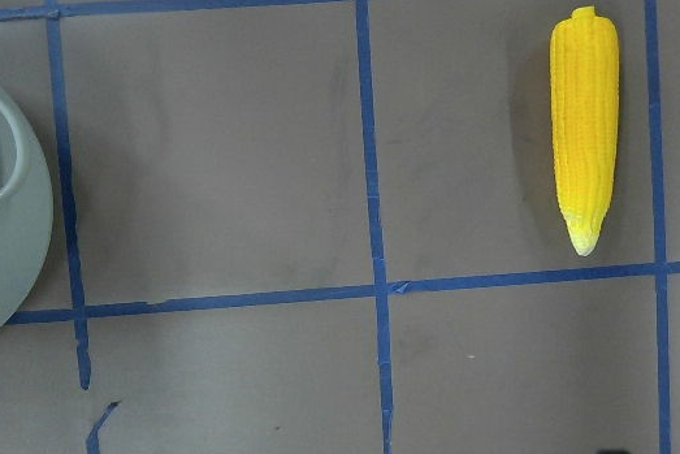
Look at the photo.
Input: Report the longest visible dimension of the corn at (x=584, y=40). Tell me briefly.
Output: Approximately 18.9 centimetres.
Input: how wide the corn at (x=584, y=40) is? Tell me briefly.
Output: 4.6 centimetres
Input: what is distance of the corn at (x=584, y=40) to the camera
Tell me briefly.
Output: It's roughly 44.4 centimetres from the lens.
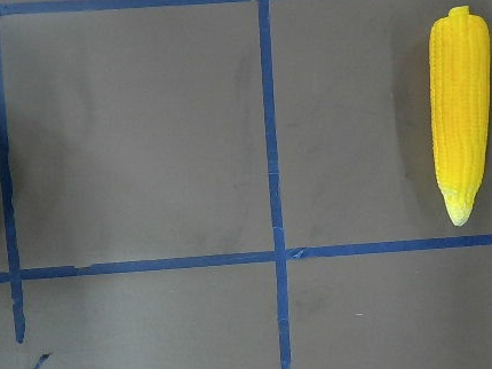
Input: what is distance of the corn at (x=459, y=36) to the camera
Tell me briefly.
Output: It's roughly 44.4 centimetres from the lens.
